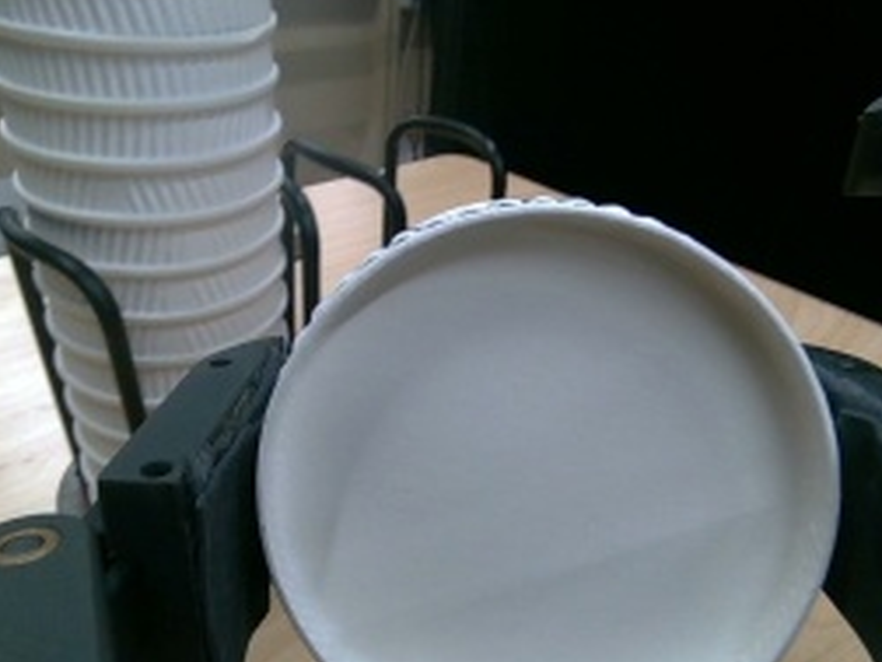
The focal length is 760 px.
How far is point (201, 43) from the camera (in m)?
0.190
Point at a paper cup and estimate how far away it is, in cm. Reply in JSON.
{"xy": [547, 474], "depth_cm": 8.6}
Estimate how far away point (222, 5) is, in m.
0.193
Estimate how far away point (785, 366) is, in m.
0.082
